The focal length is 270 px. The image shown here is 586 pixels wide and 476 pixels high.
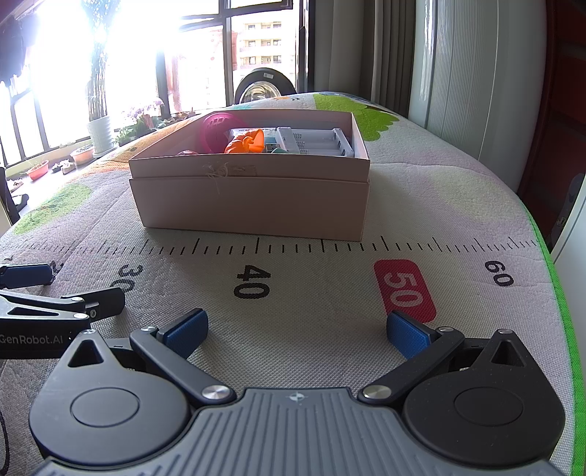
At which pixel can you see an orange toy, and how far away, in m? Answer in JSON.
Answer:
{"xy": [245, 141], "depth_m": 0.230}

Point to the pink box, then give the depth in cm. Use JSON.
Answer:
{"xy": [253, 198], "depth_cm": 19.9}

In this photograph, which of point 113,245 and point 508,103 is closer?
point 113,245

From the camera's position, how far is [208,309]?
161 millimetres

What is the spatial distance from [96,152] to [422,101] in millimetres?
2841

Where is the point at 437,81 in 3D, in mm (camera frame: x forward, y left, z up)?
(443, -297, 354)

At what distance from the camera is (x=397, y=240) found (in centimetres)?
21.7

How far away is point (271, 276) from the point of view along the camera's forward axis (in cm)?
18.5

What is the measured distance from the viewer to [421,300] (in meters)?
0.167

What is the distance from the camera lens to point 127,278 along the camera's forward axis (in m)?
0.179

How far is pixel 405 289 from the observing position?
17.5 centimetres

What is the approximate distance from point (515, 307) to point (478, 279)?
40mm

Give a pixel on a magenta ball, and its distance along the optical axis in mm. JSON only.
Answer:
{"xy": [216, 128], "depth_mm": 316}

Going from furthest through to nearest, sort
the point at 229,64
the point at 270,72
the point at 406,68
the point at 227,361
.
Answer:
the point at 229,64, the point at 270,72, the point at 406,68, the point at 227,361

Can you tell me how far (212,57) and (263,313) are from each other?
8.942ft

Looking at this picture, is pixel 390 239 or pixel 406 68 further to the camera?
pixel 406 68

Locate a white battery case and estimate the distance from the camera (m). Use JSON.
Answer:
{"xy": [315, 141], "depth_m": 0.287}

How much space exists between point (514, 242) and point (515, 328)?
12.0 centimetres

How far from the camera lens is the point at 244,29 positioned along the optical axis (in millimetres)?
1813

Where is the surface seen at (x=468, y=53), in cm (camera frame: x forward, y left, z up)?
(35.2, -33.4, 38.2)

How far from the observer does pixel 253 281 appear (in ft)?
0.595
